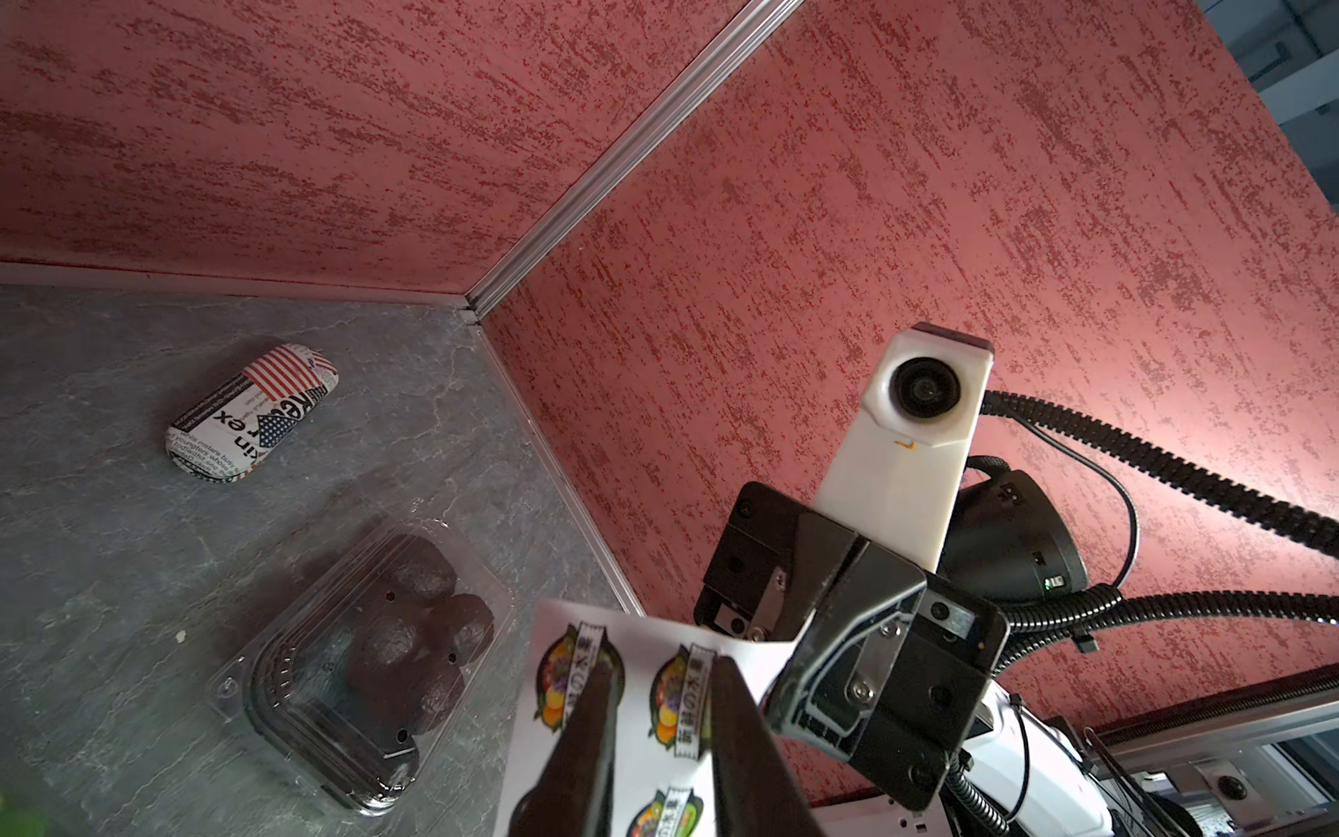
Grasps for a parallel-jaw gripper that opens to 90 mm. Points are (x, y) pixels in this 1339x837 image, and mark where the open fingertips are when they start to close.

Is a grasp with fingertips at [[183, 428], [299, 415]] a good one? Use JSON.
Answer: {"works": false, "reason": "too_narrow"}

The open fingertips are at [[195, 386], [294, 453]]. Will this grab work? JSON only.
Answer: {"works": true}

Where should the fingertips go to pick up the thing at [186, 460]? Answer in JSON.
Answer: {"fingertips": [[212, 380], [299, 439]]}

